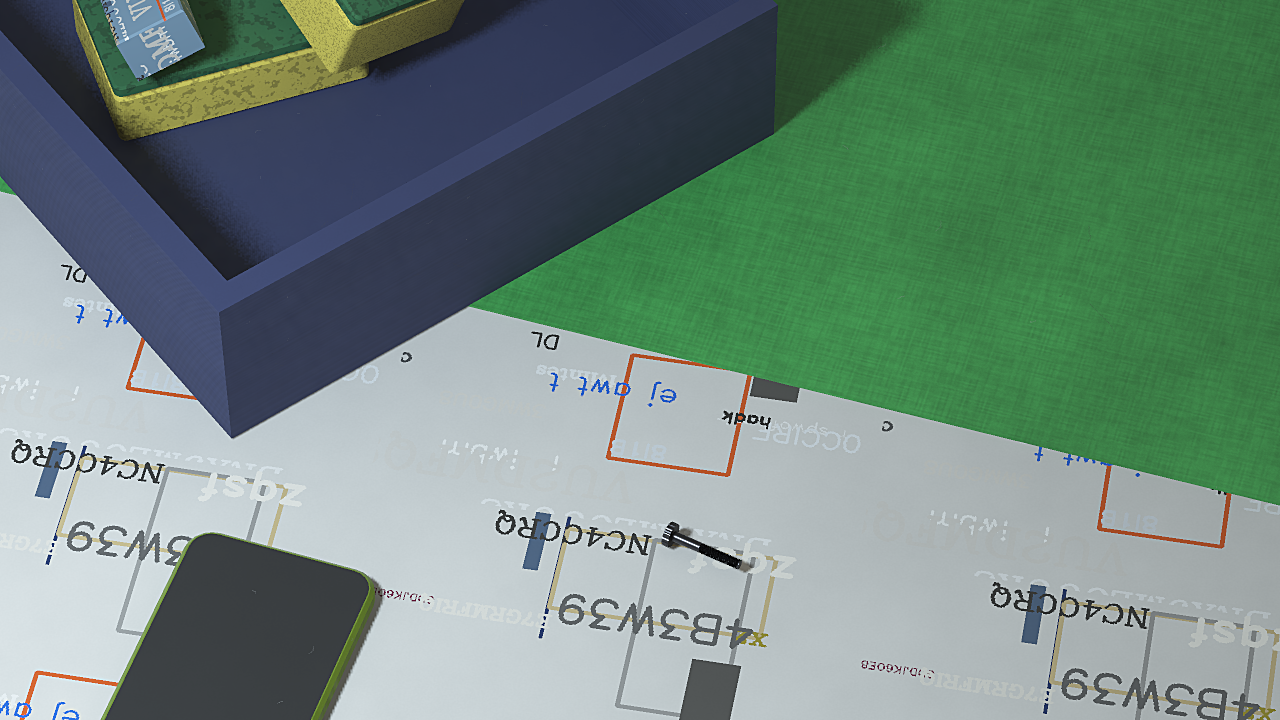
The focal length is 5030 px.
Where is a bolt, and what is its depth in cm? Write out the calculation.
Location: (696, 546)
Opposite edges: (664, 531), (738, 568)
Size in pixels = √((738 − 664)² + (568 − 531)²) = 83 px
Real size ≈ 3.1 cm
Distance from the camera = focal length × real size / size in pixels = 5030 × 3.1 / 83 = 187.9 cm
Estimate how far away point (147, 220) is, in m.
1.882
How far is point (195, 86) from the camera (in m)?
1.992
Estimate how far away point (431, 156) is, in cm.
199.9
